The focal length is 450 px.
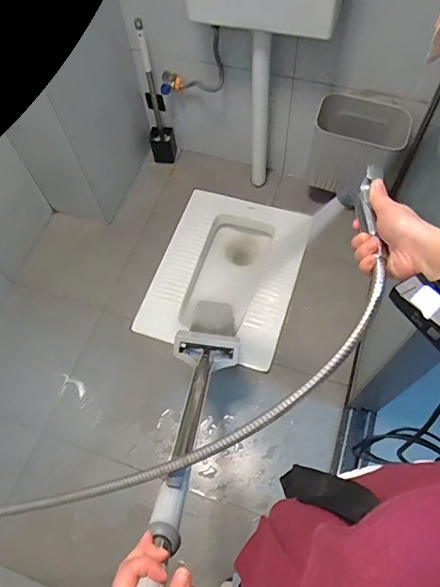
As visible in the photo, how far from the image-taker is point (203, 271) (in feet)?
4.996

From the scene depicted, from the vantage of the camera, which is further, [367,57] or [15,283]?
[15,283]

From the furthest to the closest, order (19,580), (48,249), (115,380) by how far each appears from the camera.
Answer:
(48,249)
(115,380)
(19,580)

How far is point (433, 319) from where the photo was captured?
0.387m

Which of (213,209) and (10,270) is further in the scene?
(213,209)

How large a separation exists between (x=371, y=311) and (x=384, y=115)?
1003 millimetres

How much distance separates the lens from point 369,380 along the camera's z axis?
3.981 ft

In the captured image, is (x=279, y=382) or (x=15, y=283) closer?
(x=279, y=382)

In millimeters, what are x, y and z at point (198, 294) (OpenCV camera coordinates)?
(-74, 3, 1525)

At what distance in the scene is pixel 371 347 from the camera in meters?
1.217

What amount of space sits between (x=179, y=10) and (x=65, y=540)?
54.64 inches

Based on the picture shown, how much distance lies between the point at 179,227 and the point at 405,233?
123.0 centimetres

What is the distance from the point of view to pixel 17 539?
1.076 m

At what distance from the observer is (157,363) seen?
133.5 cm

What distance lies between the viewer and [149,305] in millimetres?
1450

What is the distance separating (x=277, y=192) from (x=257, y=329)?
0.549m

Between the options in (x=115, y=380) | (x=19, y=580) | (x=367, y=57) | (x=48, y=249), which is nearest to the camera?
(x=19, y=580)

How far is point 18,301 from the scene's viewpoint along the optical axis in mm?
1448

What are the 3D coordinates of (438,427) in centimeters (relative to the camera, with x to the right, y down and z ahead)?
(52.1, 31.9, 106.3)

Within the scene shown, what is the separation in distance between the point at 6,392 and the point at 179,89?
1080mm

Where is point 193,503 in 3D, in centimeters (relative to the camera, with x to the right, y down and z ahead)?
(-6.9, 53.5, 113.4)

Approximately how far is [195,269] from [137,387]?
43.8 cm

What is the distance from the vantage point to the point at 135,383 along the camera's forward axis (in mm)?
1319
